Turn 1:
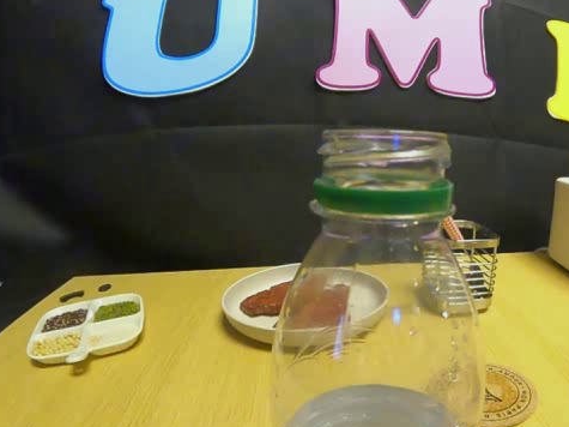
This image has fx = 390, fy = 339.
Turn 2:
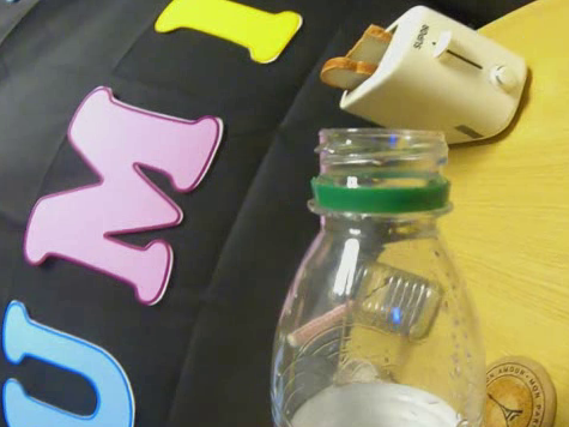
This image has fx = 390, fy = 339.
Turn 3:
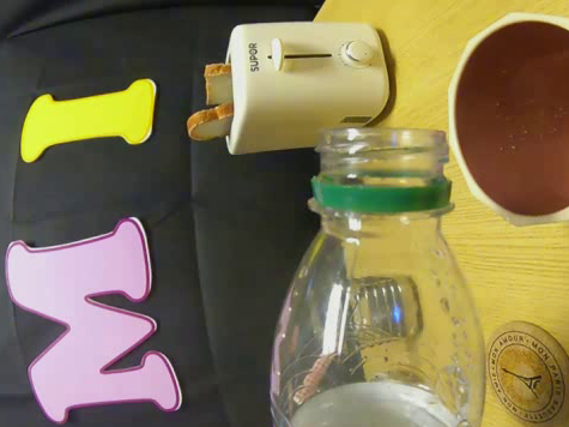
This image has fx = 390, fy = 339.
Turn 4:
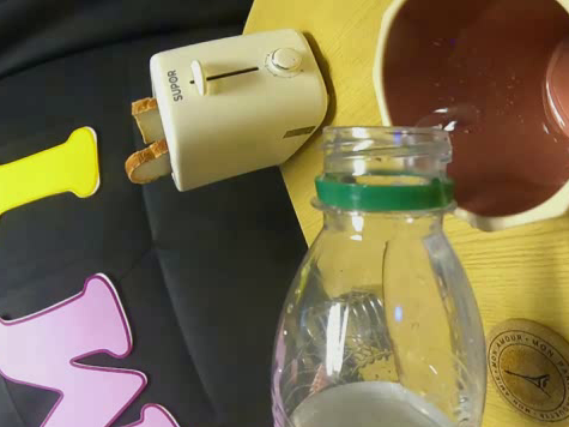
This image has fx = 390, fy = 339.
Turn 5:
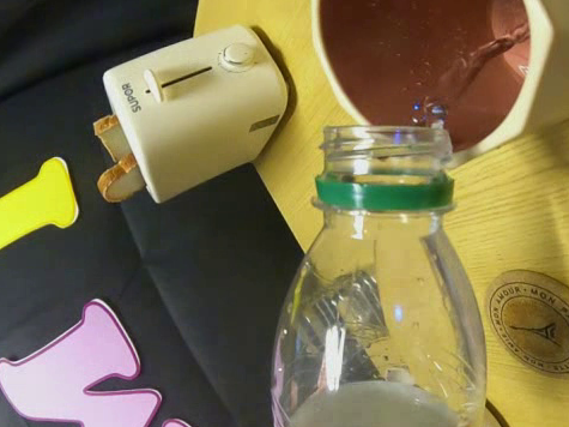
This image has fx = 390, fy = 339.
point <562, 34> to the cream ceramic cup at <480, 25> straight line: 10.3 cm.
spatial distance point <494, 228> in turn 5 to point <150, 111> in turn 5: 29.5 cm.
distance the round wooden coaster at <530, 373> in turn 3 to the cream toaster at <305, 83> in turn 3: 34.5 cm.
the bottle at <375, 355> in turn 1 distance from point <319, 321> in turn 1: 1.6 cm.
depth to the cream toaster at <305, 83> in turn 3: 35.7 cm.
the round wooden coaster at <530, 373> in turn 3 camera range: 22.2 cm.
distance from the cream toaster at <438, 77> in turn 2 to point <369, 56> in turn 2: 11.4 cm.
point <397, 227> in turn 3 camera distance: 8.5 cm.
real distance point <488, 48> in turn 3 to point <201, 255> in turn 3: 57.9 cm.
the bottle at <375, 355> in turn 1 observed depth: 8.0 cm.
